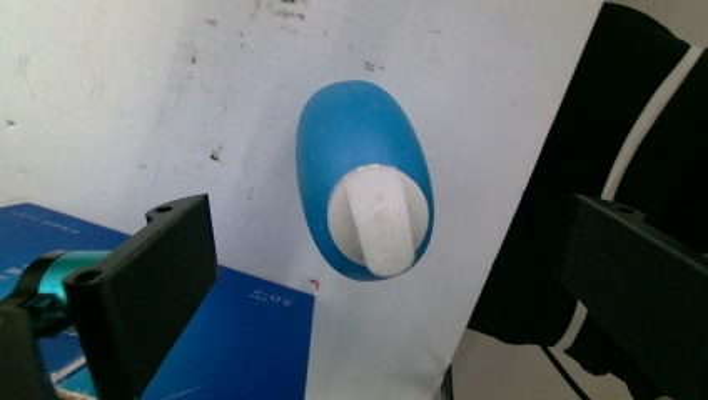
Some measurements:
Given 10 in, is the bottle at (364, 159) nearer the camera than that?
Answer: yes
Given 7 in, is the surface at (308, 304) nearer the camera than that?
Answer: no
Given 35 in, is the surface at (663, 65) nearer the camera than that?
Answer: yes
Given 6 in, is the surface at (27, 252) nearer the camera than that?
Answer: no
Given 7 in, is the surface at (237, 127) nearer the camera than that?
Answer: no
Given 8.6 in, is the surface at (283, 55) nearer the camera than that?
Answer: no
